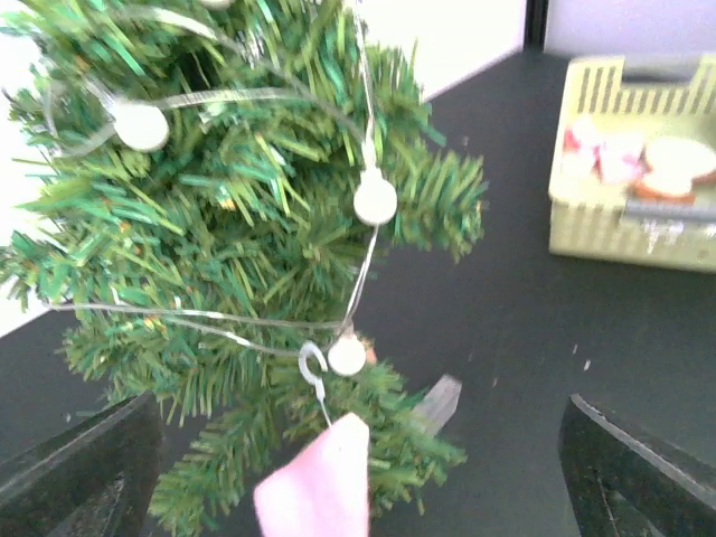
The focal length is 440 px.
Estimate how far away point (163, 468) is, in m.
0.389
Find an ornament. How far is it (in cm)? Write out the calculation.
Position in the image: (376, 196)
Edge pixels: (375, 168), (375, 225)
Span in pixels = 225 − 168 = 57 px
Physical span ≈ 2.0 cm
Depth = focal length × physical span ÷ span in pixels = 440 × 2.0 ÷ 57 = 15.4 cm
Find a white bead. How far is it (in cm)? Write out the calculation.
Position in the image: (347, 355)
Edge pixels: (333, 370), (361, 342)
Span in pixels = √((361 − 333)² + (370 − 342)²) = 40 px
Physical span ≈ 1.6 cm
Depth = focal length × physical span ÷ span in pixels = 440 × 1.6 ÷ 40 = 17.6 cm
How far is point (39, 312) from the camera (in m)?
0.580
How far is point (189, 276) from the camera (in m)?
0.145
